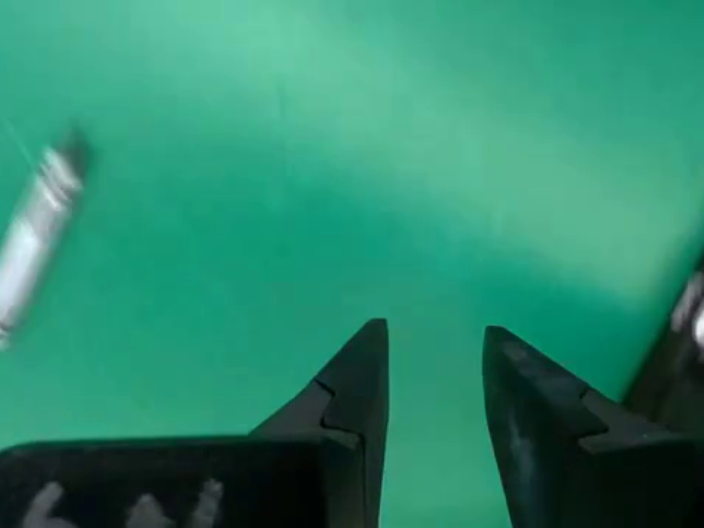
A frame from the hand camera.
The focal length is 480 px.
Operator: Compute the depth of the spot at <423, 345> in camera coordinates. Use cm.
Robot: It's 21.1 cm away.
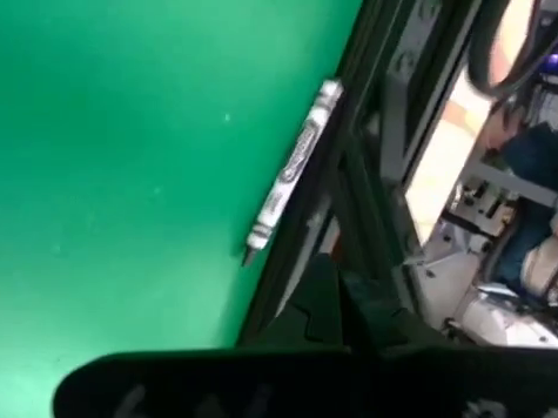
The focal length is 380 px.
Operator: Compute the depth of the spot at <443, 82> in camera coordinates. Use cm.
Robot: It's 19.3 cm away.
